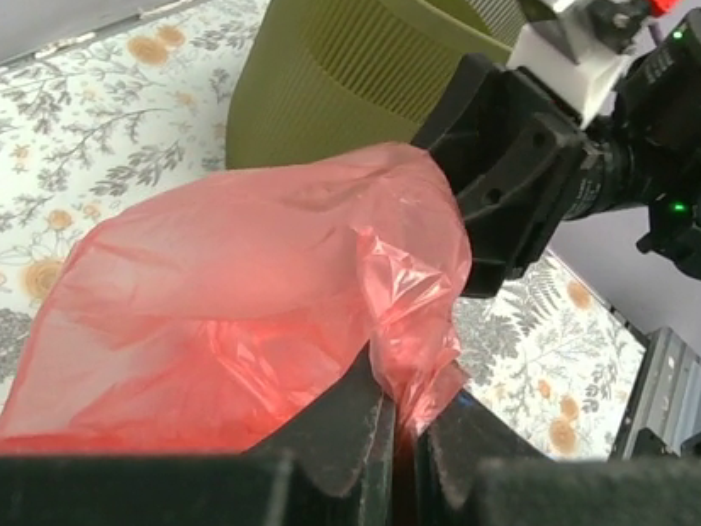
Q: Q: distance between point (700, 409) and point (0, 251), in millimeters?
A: ~845 millimeters
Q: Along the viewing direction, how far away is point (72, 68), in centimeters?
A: ~65.5 centimeters
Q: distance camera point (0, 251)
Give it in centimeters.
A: ~53.5 centimeters
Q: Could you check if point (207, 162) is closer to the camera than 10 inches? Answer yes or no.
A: no
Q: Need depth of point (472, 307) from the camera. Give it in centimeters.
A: ~75.3 centimeters
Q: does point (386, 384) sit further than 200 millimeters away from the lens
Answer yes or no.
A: no
